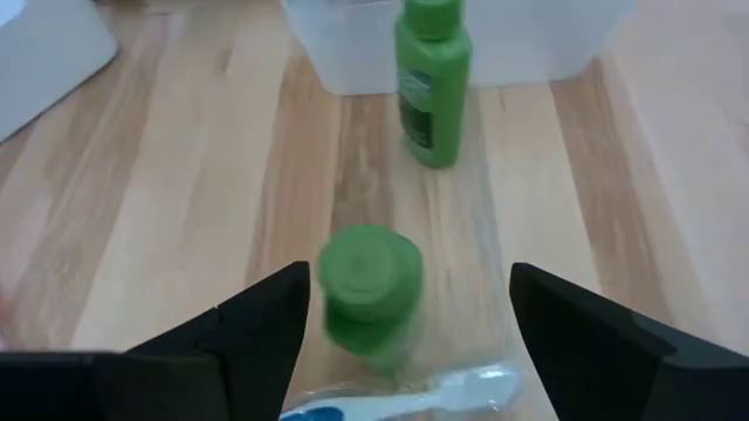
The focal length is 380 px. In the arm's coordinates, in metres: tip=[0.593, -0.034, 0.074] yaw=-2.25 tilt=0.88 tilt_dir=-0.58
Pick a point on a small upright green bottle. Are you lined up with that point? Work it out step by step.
Small upright green bottle: at (369, 284)
Going straight down, the gripper lands at: (417, 334)
Error right in the image ≈ -0.011 m
Error up in the image ≈ -0.007 m (measured in the arm's xy plane; from this camera angle, the point appears above the landing spot)
Image right, in the arm's axes = (cos(yaw), sin(yaw)) = (cos(-2.25), sin(-2.25)) = (-0.628, -0.778)
Image up, in the arm's axes = (-sin(yaw), cos(yaw)) = (0.778, -0.628)
Move = error right · image right + error up · image up = -0.011 · (-0.628, -0.778) + (-0.007) · (0.778, -0.628) = (0.001, 0.013) m
Target = tip + move = (0.593, -0.034) + (0.001, 0.013) = (0.594, -0.021) m
Distance to move = √(0.001² + 0.013²) = 0.013 m
Lined up (within 0.02 m)? 0.013 < 0.02, so yes
